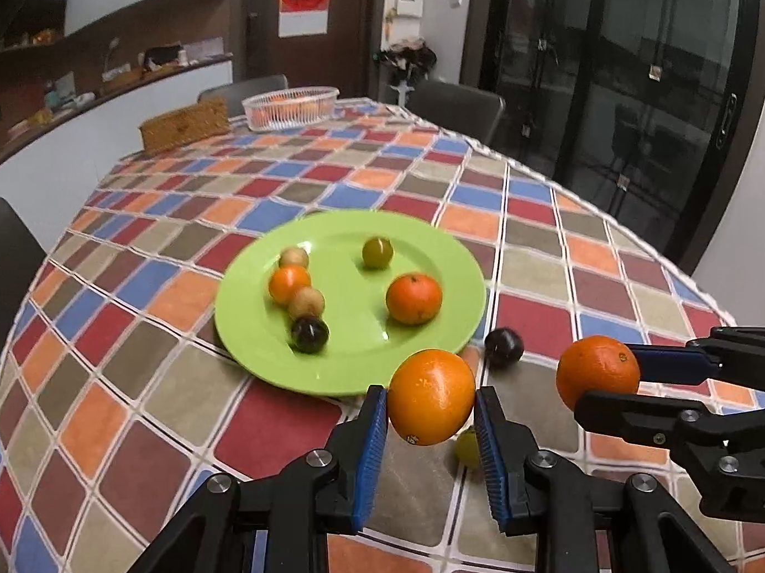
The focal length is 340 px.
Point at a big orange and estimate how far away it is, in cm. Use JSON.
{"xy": [429, 401], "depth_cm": 11.3}
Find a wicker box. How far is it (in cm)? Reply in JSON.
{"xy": [181, 127], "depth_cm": 60.2}
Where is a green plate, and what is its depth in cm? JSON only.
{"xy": [368, 346], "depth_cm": 23.4}
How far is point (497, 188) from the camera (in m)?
0.478
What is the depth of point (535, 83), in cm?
138.8
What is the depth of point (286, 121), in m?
0.686
